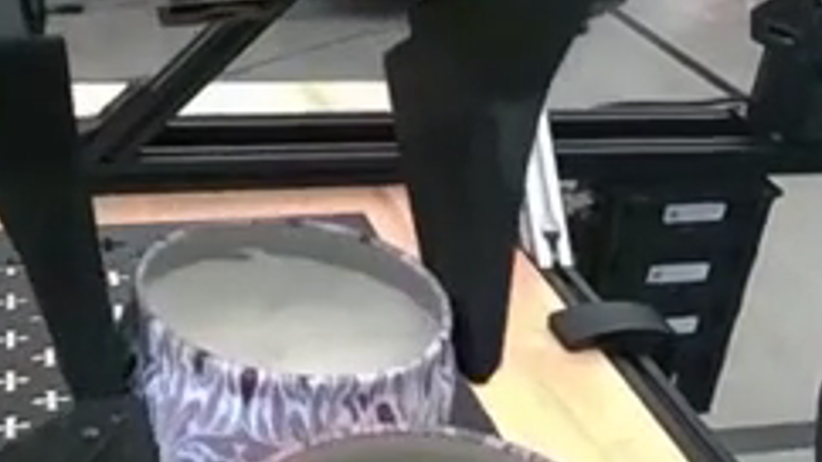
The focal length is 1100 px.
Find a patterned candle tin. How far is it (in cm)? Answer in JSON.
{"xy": [232, 409], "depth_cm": 18.0}
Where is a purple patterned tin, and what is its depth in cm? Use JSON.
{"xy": [287, 307], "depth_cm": 20.4}
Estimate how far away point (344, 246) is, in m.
0.225
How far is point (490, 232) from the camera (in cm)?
20.8
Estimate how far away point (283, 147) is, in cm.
66.2
